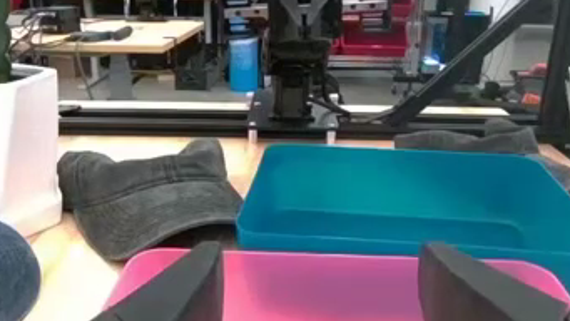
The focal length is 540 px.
[request] Depth to the spot at (249, 144), please.
[reply] 739 millimeters
[request] Need the farther of the spot at (539, 219) and the spot at (428, 275) from the camera.
[reply] The spot at (539, 219)
[request] Estimate the distance from the camera to the spot at (22, 106).
[reply] 450 millimeters
